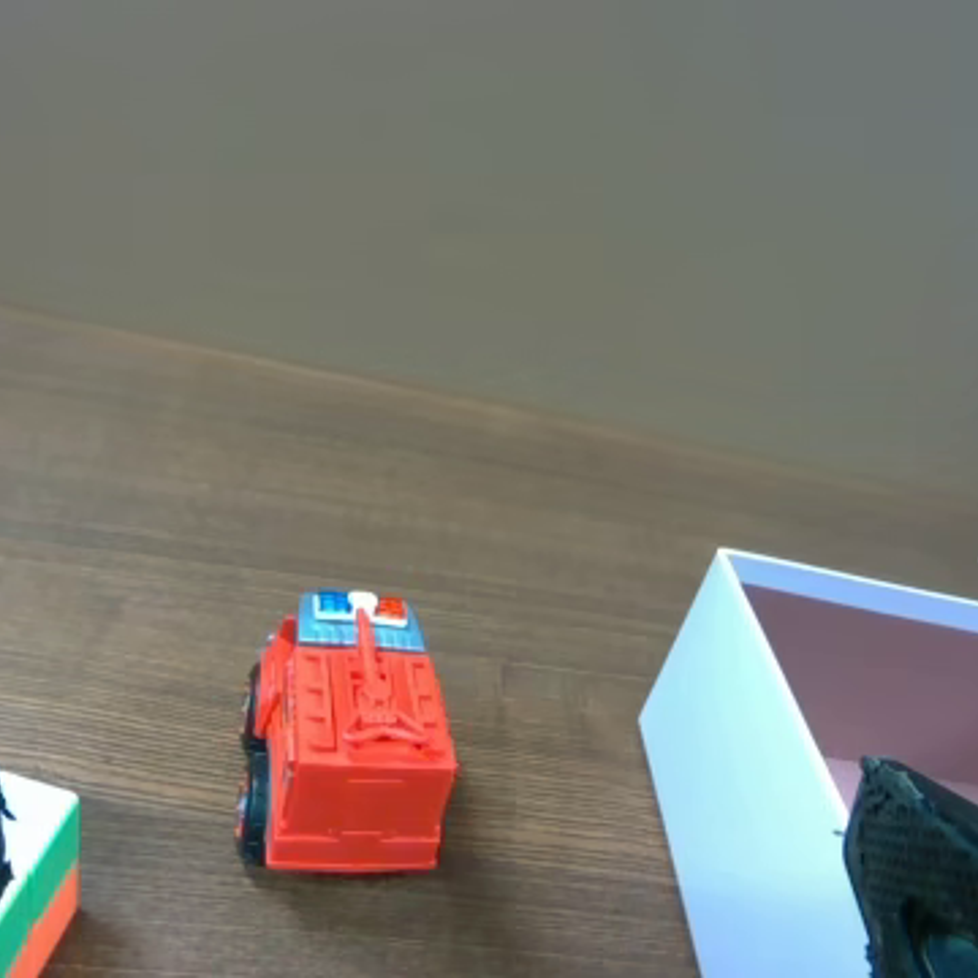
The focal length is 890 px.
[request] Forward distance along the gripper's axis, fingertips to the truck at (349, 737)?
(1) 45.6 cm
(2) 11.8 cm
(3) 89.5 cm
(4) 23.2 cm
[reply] 2
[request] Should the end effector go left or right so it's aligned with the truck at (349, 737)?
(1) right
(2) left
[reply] 2
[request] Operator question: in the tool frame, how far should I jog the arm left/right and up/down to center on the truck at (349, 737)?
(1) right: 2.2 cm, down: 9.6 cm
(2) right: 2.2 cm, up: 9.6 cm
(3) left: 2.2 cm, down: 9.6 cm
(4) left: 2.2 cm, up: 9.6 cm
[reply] 3
